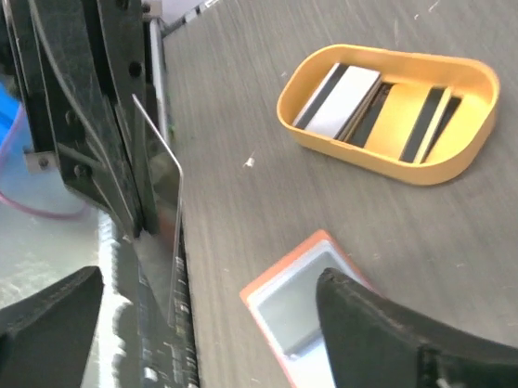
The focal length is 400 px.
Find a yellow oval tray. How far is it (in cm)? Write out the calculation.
Location: (414, 71)
Edges: (278, 102), (492, 127)
Apparent size = √((492 - 278)² + (127 - 102)²) = 215 px
True size ≈ 19.3 cm
Distance = focal length × true size / apparent size = 400 × 19.3 / 215 = 35.9 cm
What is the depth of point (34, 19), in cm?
18.1
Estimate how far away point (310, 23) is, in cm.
50.0
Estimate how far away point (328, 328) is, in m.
0.135
